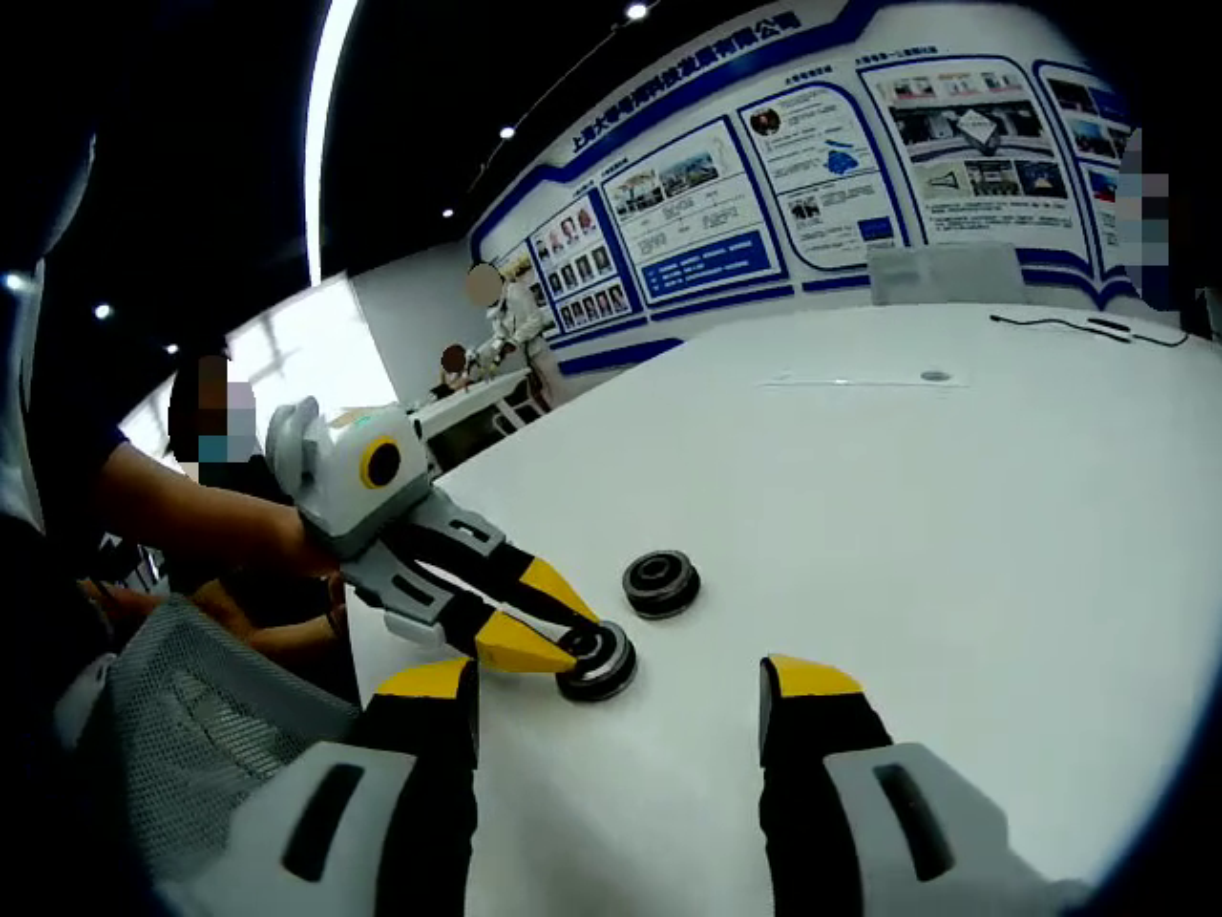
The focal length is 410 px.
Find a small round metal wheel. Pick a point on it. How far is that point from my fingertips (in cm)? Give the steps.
Where the fingertips would meet: at (630, 658), depth ≈ 12.5 cm
Small round metal wheel: at (659, 581), depth ≈ 21.6 cm
Forward = object depth − fingertip depth = 21.6 − 12.5 = 9.1 cm
Right of the fingertips ≈ 1.8 cm
Down from the fingertips ≈ -0.3 cm
Straight-line distance = √(forward² + right² + down²) = √(9.1² + 1.8² + (-0.3)²) = 9.3 cm
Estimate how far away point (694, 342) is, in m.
0.999
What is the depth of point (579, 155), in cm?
229.3
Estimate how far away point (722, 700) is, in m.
0.155
